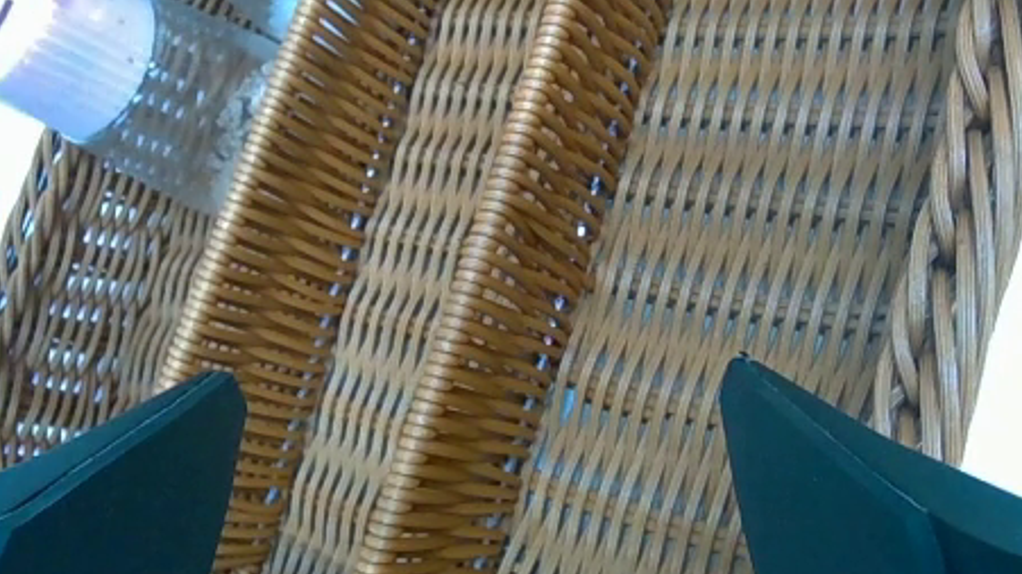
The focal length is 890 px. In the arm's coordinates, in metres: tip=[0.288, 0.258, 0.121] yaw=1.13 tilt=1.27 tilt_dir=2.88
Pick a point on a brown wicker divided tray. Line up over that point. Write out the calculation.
Brown wicker divided tray: at (665, 71)
Where the gripper would land: (672, 455)
Error right in the image ≈ 0.009 m
Error up in the image ≈ 0.106 m
Image right, in the arm's axes = (cos(yaw), sin(yaw)) = (cos(1.13), sin(1.13)) = (0.427, 0.904)
Image up, in the arm's axes = (-sin(yaw), cos(yaw)) = (-0.904, 0.427)
Move = error right · image right + error up · image up = 0.009 · (0.427, 0.904) + 0.106 · (-0.904, 0.427) = (-0.092, 0.053) m
New position = tip + move = (0.288, 0.258) + (-0.092, 0.053) = (0.196, 0.311) m
Length of the move = √((-0.092)² + 0.053²) = 0.106 m
Lined up before the move (within 0.02 m)? 0.106 ≥ 0.02, so no
